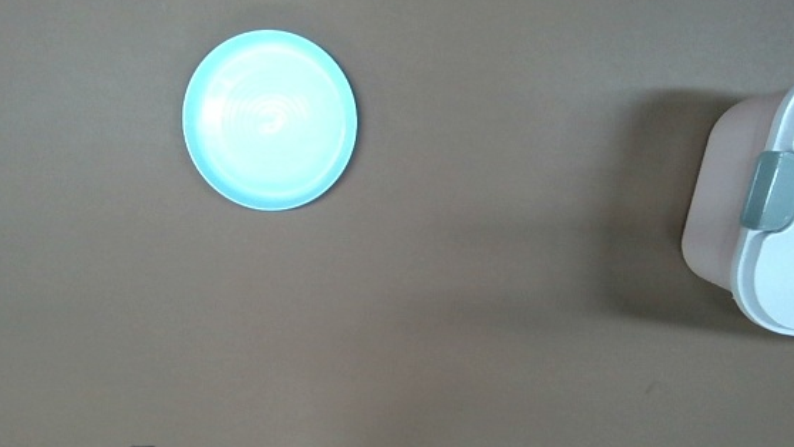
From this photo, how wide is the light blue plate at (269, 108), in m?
My estimate is 0.184 m.
